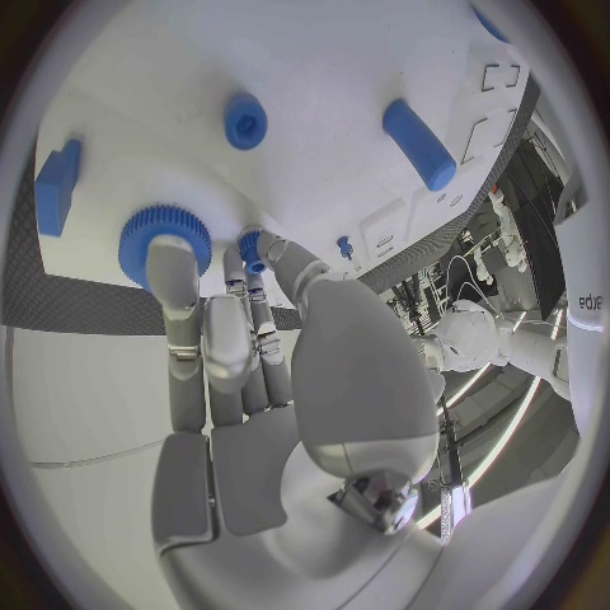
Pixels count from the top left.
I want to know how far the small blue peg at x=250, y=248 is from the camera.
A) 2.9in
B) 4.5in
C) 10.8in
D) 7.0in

B

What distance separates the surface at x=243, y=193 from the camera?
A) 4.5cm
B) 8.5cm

B

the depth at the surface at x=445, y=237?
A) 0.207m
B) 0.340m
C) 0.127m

B

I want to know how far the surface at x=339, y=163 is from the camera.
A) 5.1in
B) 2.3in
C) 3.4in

C

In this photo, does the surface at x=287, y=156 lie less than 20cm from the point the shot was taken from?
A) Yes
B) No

A

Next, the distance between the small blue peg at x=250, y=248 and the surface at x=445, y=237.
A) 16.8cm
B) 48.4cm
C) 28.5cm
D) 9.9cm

B

